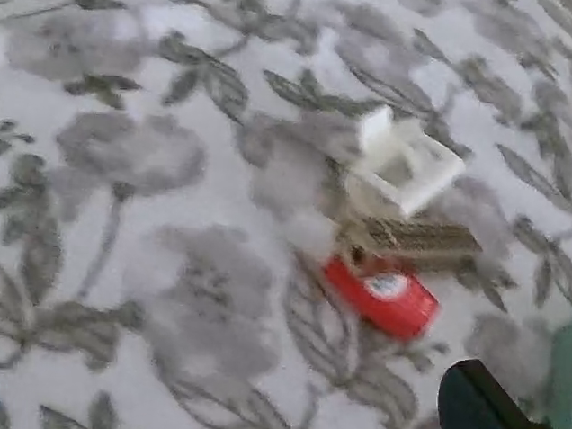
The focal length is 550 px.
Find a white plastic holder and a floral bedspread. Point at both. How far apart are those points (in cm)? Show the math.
White plastic holder: at (400, 165), depth ≈ 24.1 cm
Floral bedspread: at (0, 84), depth ≈ 26.1 cm
Gap across the image ≈ 19.8 cm
Depth gap = 26.1 − 24.1 = 2.0 cm
Distance = √(gap across the image² + depth gap²) = √(19.8² + 2.0²) = 19.9 cm
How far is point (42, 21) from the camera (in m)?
0.268
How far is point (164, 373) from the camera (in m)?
0.211
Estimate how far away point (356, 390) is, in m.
0.218
